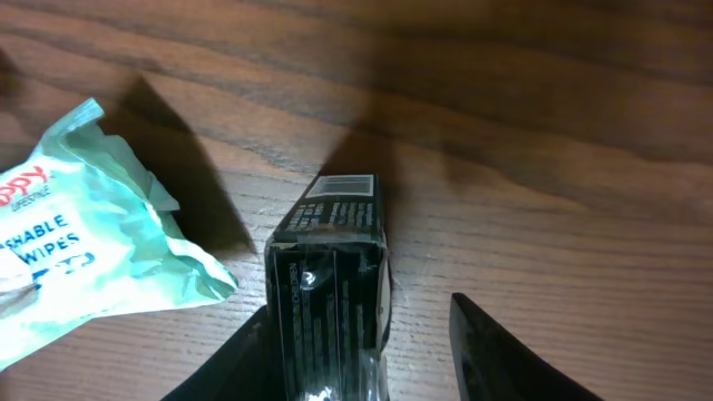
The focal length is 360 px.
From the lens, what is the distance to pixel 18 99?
0.429 feet

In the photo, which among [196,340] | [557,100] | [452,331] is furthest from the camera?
[196,340]

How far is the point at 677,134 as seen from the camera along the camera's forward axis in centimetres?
12.0

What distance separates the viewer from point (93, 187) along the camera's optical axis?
0.346 feet

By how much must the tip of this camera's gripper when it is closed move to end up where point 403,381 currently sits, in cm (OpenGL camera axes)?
(2.1, -4.2, -5.6)

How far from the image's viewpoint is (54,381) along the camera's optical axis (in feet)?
0.529

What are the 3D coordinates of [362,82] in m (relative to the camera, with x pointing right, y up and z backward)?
(0.003, 0.039, -0.123)

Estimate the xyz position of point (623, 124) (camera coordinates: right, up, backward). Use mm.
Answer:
(91, 25, -121)

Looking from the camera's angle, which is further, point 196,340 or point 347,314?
point 196,340

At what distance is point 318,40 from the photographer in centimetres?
12.0

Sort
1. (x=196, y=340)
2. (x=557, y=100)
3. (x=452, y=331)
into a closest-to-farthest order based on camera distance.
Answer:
(x=452, y=331)
(x=557, y=100)
(x=196, y=340)

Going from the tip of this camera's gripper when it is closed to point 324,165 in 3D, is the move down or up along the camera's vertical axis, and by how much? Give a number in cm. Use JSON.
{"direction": "up", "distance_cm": 4.7}

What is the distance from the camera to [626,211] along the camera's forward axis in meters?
0.128

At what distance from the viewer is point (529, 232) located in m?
0.132

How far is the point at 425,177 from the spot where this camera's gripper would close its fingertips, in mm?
60

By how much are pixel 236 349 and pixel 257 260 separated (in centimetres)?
7.1

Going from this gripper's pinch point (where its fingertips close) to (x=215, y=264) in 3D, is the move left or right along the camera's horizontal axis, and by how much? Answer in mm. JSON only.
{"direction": "left", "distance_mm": 47}

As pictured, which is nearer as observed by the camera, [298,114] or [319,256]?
[319,256]

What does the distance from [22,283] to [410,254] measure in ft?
0.407

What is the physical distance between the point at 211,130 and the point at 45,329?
86 millimetres

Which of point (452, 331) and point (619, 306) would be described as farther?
point (619, 306)

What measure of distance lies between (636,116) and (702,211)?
43 mm

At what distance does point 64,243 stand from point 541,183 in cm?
15.5

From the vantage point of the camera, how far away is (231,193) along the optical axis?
135mm

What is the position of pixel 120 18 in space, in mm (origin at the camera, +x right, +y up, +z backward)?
(-79, 61, -122)

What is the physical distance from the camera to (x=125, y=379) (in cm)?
15.9

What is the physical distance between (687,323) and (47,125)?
0.252 m
